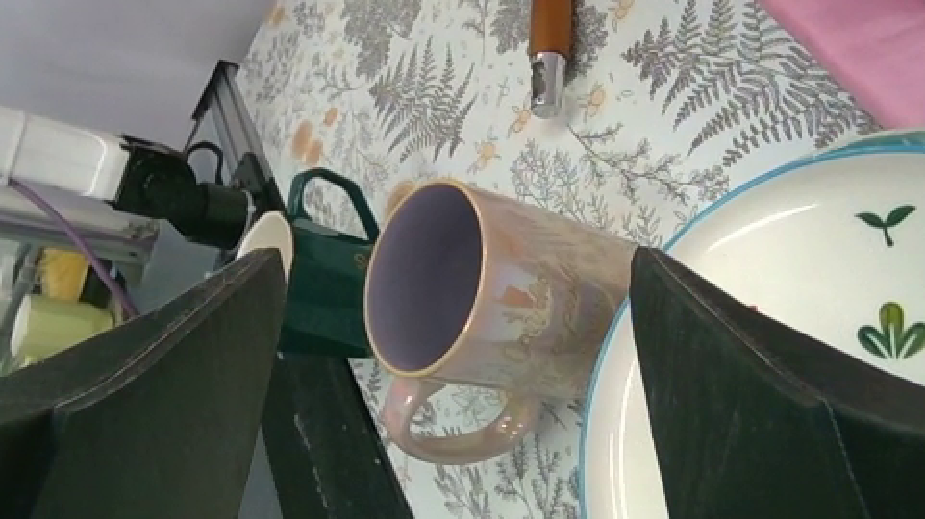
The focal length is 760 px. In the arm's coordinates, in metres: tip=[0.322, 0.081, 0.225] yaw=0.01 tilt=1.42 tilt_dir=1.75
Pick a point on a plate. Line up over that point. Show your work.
Plate: at (904, 252)
Going straight down, the gripper lands at: (897, 397)
Error right in the picture ~ 0.028 m
Error up in the picture ~ 0.038 m
Picture right, in the arm's axes = (cos(yaw), sin(yaw)) = (cos(0.01), sin(0.01)) = (1.000, 0.010)
Picture up, in the arm's axes = (-sin(yaw), cos(yaw)) = (-0.010, 1.000)
Move = error right * picture right + error up * picture up = 0.028 * (1.000, 0.010) + 0.038 * (-0.010, 1.000) = (0.028, 0.038) m
Goal = tip + move = (0.322, 0.081) + (0.028, 0.038) = (0.350, 0.119) m
Length of the move = sqrt(0.028**2 + 0.038**2) = 0.047 m
Lined up before the move (within 0.02 m)? 0.047 >= 0.02, so no
